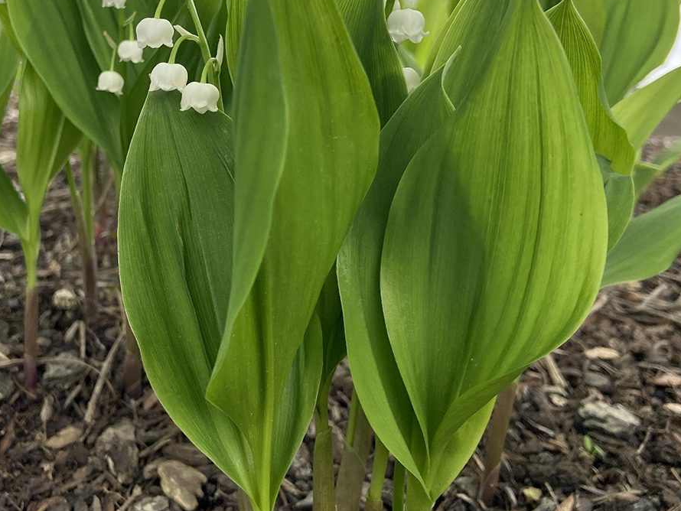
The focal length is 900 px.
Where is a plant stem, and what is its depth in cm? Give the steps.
Position in the image: (496, 443)
Edges: (484, 504), (511, 383)
Size in the image = √((511 − 484)² + (504 − 383)²) = 124 px
Real size ≈ 4.6 cm
Depth = focal length × real size / size in the image = 900 × 4.6 / 124 = 33.4 cm
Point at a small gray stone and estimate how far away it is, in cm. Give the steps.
Position in the image: (607, 418)
Edges: (578, 410), (638, 426)
Size in the image = √((638 − 578)² + (426 − 410)²) = 62 px
Real size ≈ 2.6 cm
Depth = focal length × real size / size in the image = 900 × 2.6 / 62 = 37.7 cm
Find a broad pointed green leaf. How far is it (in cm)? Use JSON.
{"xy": [637, 15], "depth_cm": 35.2}
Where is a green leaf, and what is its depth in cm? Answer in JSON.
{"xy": [286, 189], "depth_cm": 20.6}
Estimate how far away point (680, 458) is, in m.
0.358
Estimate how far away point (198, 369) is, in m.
0.242
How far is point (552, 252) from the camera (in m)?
0.218
